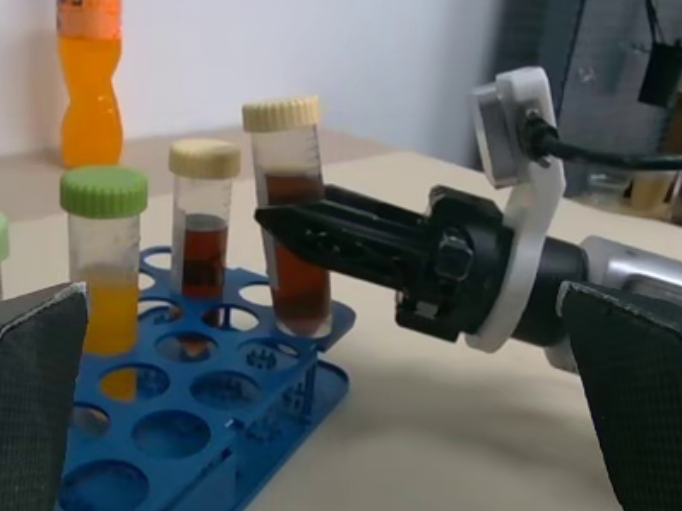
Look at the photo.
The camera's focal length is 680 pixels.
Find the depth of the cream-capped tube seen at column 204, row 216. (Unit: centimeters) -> 32.3 cm from the camera.
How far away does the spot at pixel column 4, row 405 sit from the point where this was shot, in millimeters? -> The camera is 68 mm from the spot at pixel column 4, row 405.
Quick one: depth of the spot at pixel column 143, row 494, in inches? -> Estimated at 8.4 in.
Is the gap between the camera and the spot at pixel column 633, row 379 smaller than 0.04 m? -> No.
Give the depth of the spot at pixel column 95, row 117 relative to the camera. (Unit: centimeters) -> 64.4 cm, roughly.
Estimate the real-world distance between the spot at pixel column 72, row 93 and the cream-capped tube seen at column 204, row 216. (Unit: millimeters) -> About 393 mm.
